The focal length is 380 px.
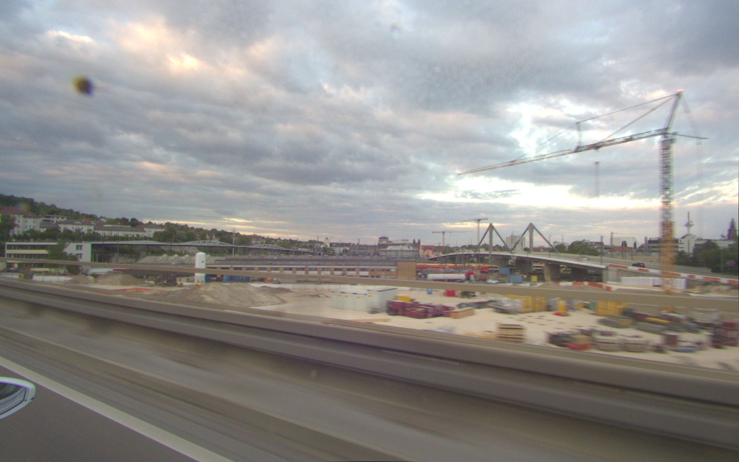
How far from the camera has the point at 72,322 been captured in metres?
6.16

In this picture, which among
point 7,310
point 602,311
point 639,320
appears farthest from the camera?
point 602,311

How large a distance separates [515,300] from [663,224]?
27729mm

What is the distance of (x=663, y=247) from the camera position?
5989 cm

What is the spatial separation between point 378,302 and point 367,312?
8.22 ft

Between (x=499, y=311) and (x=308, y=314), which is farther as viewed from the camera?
(x=308, y=314)

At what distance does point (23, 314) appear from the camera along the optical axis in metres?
6.71

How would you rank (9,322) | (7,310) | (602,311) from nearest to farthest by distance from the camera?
1. (9,322)
2. (7,310)
3. (602,311)

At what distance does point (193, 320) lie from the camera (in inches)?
1948

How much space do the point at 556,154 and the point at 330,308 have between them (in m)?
55.6

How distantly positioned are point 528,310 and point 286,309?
37.5 metres

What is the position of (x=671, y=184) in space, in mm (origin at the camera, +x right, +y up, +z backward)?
(47404, 8109, -59504)

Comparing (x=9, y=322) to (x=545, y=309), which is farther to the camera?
(x=545, y=309)

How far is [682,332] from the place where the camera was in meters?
42.5

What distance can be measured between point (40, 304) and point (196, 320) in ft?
154

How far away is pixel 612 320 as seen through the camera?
4521cm

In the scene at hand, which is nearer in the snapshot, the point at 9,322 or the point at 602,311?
the point at 9,322

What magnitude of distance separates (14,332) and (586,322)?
54.4 meters

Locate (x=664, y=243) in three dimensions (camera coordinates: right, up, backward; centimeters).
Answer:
(4643, -75, -5968)

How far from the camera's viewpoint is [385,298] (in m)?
62.9

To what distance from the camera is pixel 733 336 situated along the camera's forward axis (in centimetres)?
3623

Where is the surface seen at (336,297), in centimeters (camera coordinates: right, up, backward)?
(-578, -996, -6593)

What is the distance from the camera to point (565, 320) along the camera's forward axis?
49.5m
